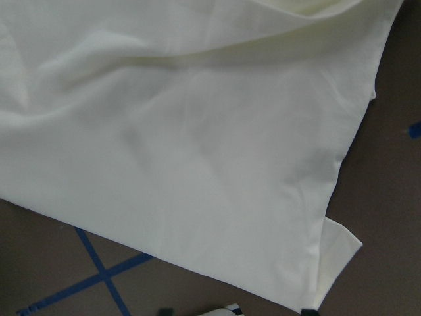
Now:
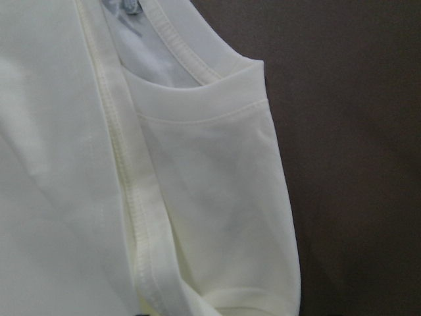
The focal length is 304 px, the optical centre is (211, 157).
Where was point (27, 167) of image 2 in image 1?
out of view
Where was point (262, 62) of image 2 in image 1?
out of view
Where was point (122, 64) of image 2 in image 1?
out of view
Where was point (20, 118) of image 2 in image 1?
out of view
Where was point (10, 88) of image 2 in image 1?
out of view
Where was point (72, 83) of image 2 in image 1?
out of view
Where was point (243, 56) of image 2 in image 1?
out of view
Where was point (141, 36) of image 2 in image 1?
out of view
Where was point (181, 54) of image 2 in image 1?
out of view
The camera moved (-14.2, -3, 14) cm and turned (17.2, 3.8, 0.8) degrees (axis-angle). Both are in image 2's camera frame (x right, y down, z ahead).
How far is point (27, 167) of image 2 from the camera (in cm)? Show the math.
Match in image 1: out of view, so can't triangulate
Depth by eye ≈ 20.1 cm
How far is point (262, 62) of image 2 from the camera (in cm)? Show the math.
Match in image 1: out of view, so can't triangulate
Depth by eye ≈ 17.7 cm
